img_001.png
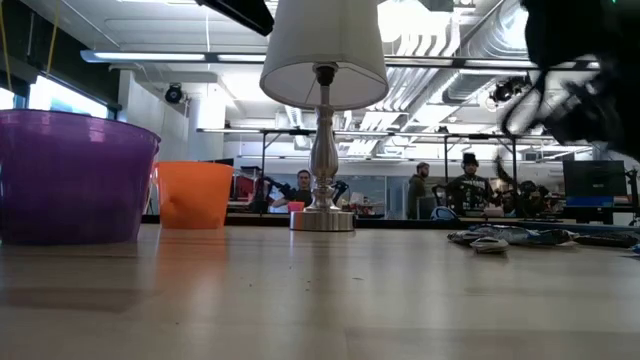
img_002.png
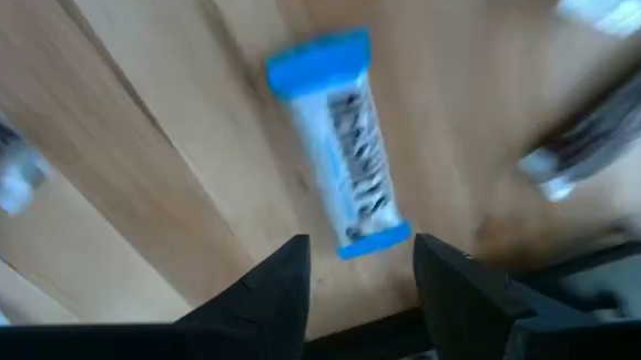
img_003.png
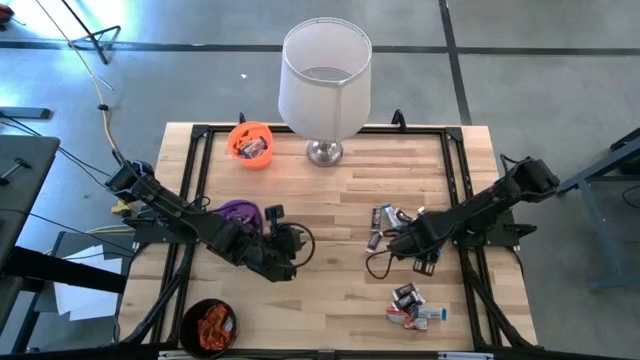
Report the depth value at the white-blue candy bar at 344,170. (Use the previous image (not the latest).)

roughly 13.9 cm

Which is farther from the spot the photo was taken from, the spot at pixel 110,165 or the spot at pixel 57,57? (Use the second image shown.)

the spot at pixel 110,165

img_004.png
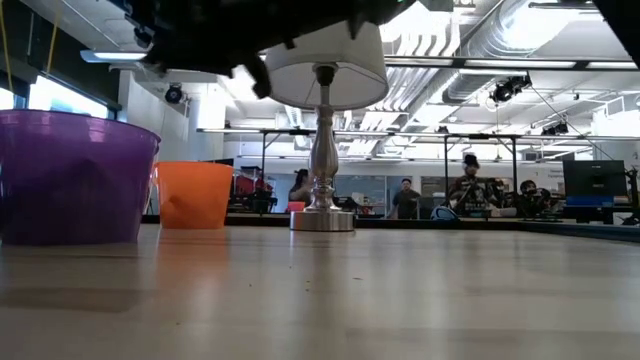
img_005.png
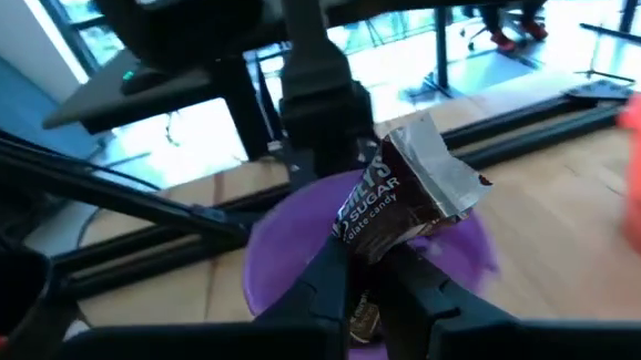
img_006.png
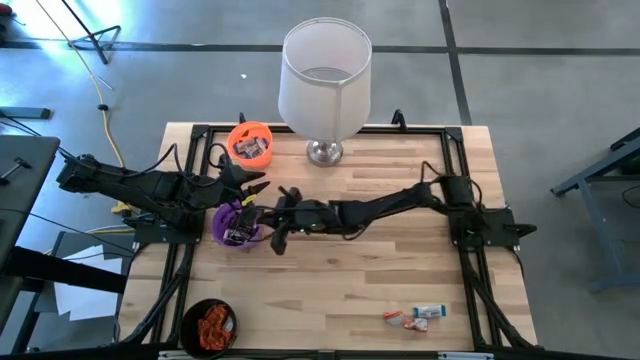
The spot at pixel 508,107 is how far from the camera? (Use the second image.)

roughly 14.3 cm

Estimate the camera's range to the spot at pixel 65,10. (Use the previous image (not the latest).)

roughly 253.6 cm

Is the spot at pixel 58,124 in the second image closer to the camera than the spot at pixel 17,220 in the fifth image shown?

yes

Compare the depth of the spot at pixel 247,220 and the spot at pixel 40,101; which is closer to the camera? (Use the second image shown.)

the spot at pixel 40,101

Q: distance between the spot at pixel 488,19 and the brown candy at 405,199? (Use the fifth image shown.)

roughly 332.6 cm

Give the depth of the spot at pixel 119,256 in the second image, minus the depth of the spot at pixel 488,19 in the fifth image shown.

-268.2 cm

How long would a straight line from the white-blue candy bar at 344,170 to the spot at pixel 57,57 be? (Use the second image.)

roughly 10.2 cm

